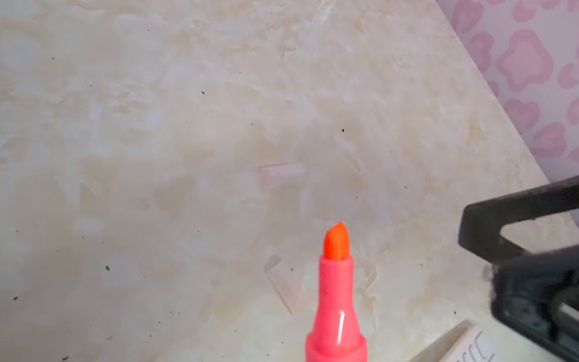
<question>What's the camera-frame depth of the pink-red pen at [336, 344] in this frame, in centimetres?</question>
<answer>about 7.8cm</answer>
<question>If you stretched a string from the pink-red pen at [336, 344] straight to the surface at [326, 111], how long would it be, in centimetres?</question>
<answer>about 31.9cm</answer>
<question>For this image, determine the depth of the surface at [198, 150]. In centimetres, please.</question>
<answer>about 29.3cm</answer>
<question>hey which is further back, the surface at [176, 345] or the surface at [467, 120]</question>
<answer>the surface at [467, 120]</answer>
